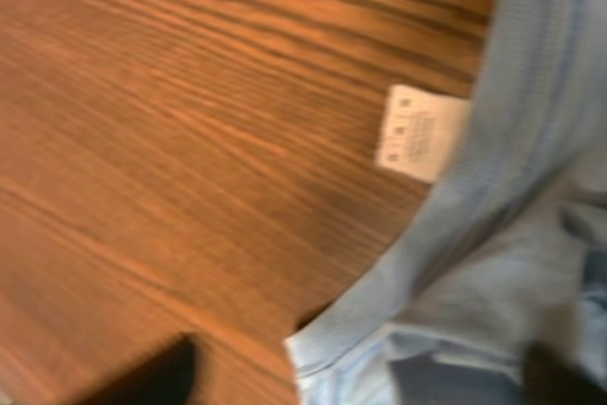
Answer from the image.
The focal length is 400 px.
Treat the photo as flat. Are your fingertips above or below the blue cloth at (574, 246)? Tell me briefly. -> The fingertips appear below the blue cloth at (574, 246) in the photo.
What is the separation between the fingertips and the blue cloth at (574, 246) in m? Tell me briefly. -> The fingertips are 0.065 meters from the blue cloth at (574, 246).
